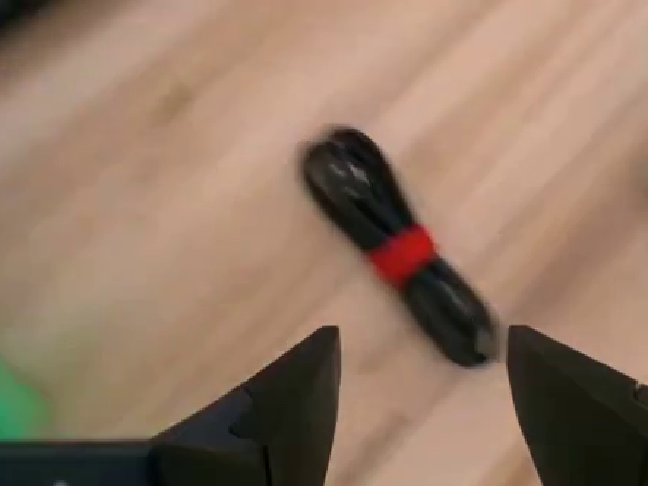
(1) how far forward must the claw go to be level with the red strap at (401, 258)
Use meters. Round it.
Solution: 0.10
